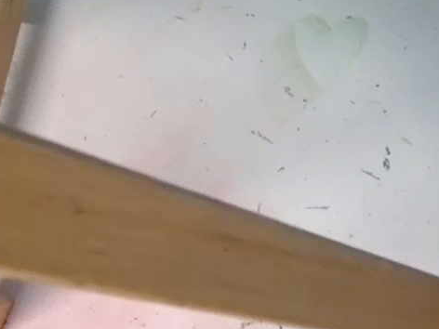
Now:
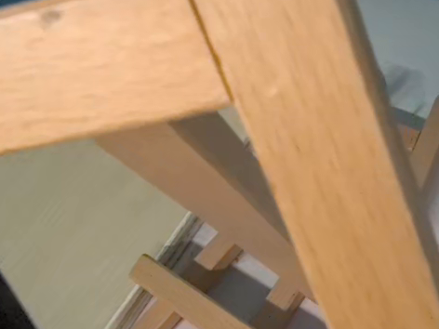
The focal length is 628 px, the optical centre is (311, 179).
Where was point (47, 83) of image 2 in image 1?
moved
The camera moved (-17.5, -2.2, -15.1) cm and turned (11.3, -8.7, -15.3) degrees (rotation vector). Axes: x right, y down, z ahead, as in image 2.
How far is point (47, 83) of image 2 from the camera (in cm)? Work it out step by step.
Match in image 1: it moved, so can't triangulate
Depth ≈ 8.6 cm
